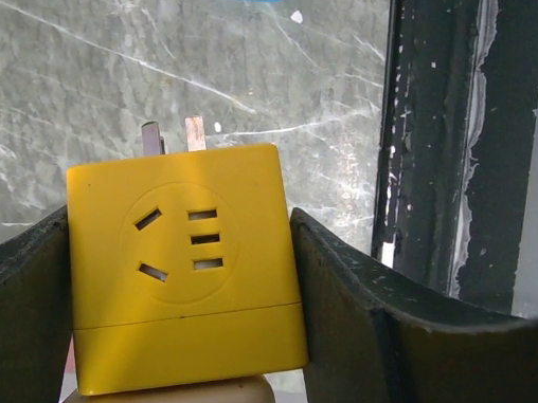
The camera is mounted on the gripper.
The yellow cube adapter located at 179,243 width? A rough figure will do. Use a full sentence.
To fit around the yellow cube adapter located at 179,243, the fingers should spread 6 cm.
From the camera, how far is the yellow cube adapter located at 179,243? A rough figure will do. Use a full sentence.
From where the picture was taken, the yellow cube adapter located at 179,243 is about 12 cm away.
